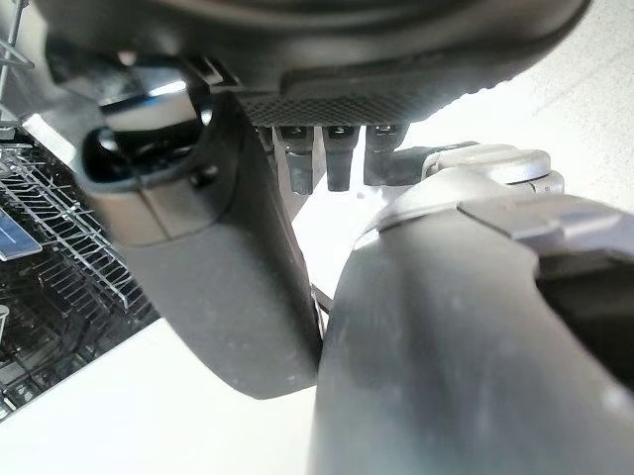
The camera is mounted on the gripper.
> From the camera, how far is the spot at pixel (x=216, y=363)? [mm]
I'd say 72 mm.
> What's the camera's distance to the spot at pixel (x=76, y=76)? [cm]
4.3 cm.
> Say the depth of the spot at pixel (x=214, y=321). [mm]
Maybe 62 mm.
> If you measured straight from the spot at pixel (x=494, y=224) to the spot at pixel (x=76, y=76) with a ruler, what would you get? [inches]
roughly 3.1 in
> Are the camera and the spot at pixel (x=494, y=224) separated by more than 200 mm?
no
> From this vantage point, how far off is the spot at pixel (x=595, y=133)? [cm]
About 56.2 cm from the camera.
